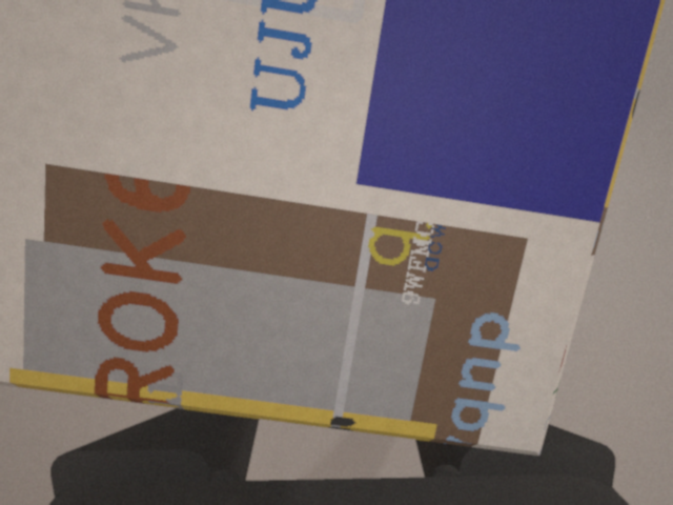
From the lens, the box at (311, 203) is about 23 mm away.
The spot at pixel (610, 418) has a depth from the camera of 117 mm.
Between the spot at pixel (653, 411) and the spot at pixel (502, 366), the one more in the foreground is the spot at pixel (502, 366).
